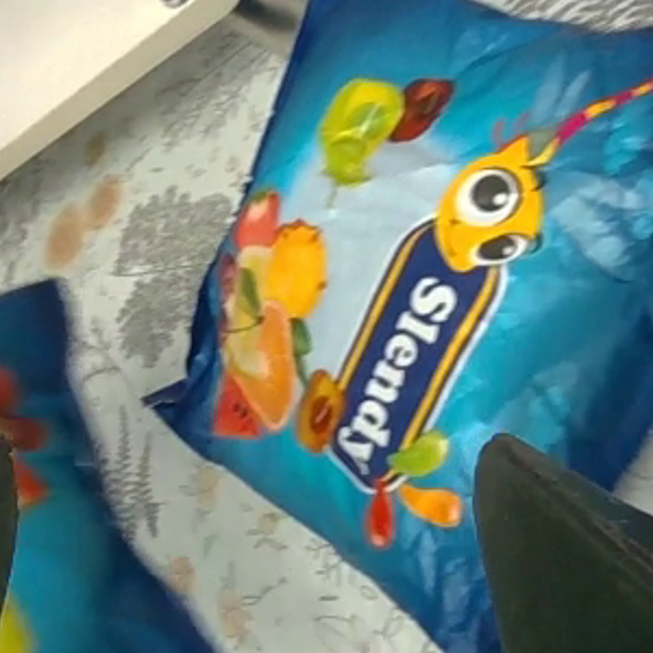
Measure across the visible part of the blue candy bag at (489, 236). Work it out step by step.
Physical span: about 17.8 cm
Endpoints: (361, 567), (572, 26)
Span in pixels = sqrt((572 - 361)^2 + (567 - 26)^2) = 581 px
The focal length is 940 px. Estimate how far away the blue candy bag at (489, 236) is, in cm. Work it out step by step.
Distance from the camera = focal length * physical span / span in pixels = 940 * 17.8 / 581 = 28.8 cm
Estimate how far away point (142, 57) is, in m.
0.396
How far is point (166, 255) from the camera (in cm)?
45.5
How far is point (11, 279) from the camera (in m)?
0.573
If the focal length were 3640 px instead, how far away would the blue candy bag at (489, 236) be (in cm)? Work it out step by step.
Distance from the camera = focal length * physical span / span in pixels = 3640 * 17.8 / 581 = 111.5 cm
